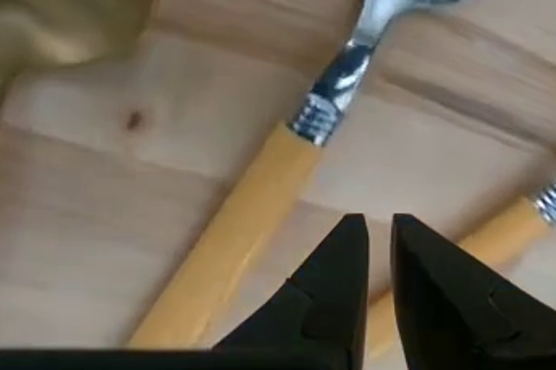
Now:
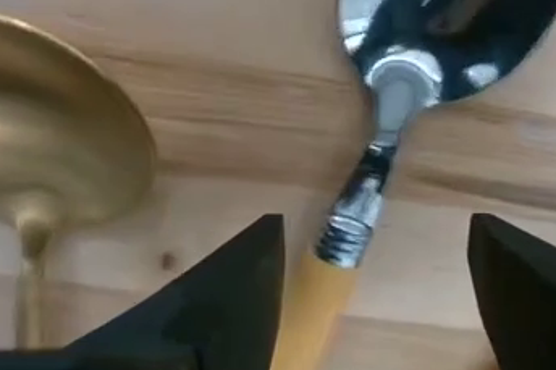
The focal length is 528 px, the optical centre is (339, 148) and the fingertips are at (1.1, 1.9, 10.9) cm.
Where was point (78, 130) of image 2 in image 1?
out of view
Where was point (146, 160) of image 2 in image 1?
[144, 0]
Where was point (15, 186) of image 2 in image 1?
out of view
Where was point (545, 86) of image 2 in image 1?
[505, 10]
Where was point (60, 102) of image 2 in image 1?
out of view
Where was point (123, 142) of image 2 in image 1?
out of view
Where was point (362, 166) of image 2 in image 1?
[343, 54]
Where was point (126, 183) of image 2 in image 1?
[117, 23]
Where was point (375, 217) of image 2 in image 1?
[347, 103]
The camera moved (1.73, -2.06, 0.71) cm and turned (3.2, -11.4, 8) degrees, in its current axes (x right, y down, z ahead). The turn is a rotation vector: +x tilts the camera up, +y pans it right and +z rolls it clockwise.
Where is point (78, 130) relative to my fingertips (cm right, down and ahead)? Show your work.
In image 1: out of view, so can't triangulate
Depth by eye: about 9.5 cm
Right of the camera = (x - centre x) * depth / focal length = (78 - 339) * 9.5 / 528 = -4.7 cm
Down from the camera = (y - centre y) * depth / focal length = (130 - 148) * 9.5 / 528 = -0.3 cm
Offset = (right, down, depth) - fingertips = (-4.7, -0.3, 9.5) - (1.1, 1.9, 10.9) = (-5.8, -2.2, -1.4) cm
Between the fingers? no
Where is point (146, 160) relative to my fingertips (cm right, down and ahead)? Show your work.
In image 1: (144, 0)
Lens distortion: small
Without the rotation = (144, 0) rotated by (-3.2, 11.4, -8) degrees = (243, 58)
Shift in y = 58 - 160 = -102 px
Pixels from centre = 58 - 148 = -90 px
Depth = (focal length * move down - pixels from centre * move ahead) / shift = (528 * (-2.06) - (-90) * 0.71) / (-102) = (-1087.68 - (-63.9)) / (-102) = -1023.78 / (-102) = 10.0 cm
Right of the camera = (x - centre x) * depth / focal length = (146 - 339) * 10.0 / 528 = -3.7 cm
Down from the camera = (y - centre y) * depth / focal length = (160 - 148) * 10.0 / 528 = 0.2 cm
Offset = (right, down, depth) - fingertips = (-3.7, 0.2, 10.0) - (1.1, 1.9, 10.9) = (-4.8, -1.7, -0.9) cm
Between the fingers? maybe
